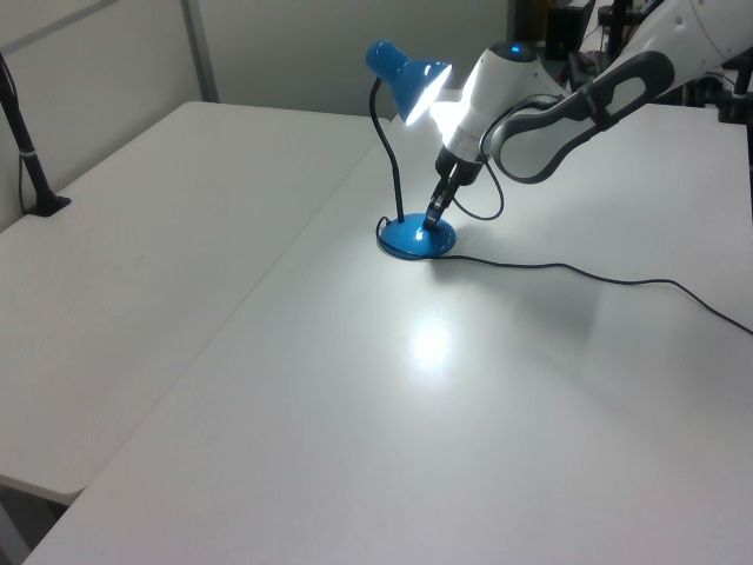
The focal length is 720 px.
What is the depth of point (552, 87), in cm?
103.6
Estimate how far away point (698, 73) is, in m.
0.905
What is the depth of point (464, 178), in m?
1.156
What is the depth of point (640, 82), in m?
0.893
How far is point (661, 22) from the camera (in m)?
0.886
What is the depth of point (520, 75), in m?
1.018
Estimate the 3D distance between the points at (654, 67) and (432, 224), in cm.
47.7
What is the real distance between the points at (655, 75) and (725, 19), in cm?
9.5
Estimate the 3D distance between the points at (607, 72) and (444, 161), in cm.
31.2
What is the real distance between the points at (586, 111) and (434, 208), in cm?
32.2
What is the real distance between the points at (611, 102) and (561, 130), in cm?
7.0
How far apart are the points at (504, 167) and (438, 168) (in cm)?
18.2
